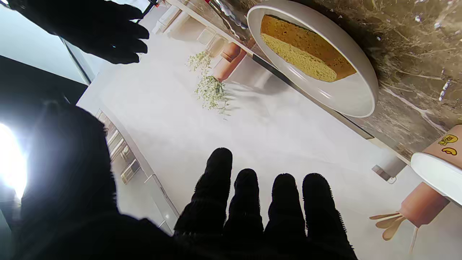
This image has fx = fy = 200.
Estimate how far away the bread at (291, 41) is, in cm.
30.4
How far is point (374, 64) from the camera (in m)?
0.250
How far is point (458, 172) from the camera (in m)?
0.197
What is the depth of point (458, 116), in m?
0.218
